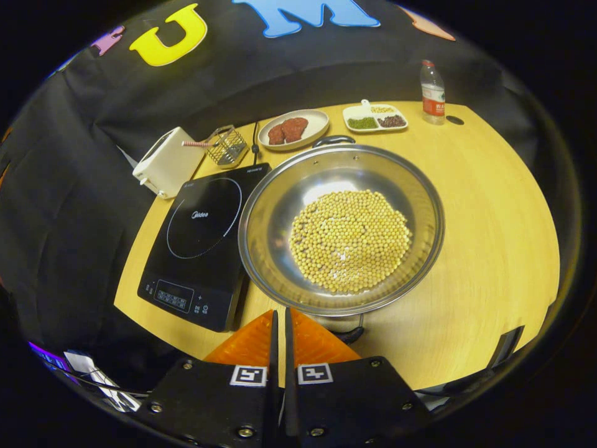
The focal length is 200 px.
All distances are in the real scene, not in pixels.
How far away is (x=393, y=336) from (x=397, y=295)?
9.3 centimetres

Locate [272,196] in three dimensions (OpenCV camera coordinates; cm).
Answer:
(-4.1, -4.8, 30.6)

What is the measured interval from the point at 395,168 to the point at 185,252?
0.380 m

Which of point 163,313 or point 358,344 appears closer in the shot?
point 358,344

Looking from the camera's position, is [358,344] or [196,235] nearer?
[358,344]

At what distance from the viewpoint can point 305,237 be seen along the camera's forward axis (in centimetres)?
30.1

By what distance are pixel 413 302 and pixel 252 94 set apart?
733mm

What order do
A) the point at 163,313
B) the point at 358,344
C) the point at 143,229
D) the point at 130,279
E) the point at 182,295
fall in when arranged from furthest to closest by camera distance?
the point at 143,229 > the point at 130,279 > the point at 163,313 > the point at 182,295 > the point at 358,344

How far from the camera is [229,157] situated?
1.561 feet

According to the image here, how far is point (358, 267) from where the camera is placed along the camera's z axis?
25.2 centimetres

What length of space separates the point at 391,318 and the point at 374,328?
0.027 metres

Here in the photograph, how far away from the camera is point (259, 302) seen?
279mm

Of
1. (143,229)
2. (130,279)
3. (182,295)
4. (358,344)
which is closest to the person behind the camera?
(358,344)

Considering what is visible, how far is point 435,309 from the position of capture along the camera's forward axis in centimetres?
20.0

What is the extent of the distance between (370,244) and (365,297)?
0.083 metres

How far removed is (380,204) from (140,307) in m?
0.577

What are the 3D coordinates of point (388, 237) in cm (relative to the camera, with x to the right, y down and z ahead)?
(12.6, 2.0, 25.8)

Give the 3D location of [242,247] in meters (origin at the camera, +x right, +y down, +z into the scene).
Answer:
(-0.072, 0.035, 0.251)

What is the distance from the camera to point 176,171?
476mm

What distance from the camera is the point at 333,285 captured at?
0.247 meters

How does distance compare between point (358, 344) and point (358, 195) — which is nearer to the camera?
point (358, 344)

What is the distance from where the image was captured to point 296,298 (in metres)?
0.218

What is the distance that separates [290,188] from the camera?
322 mm
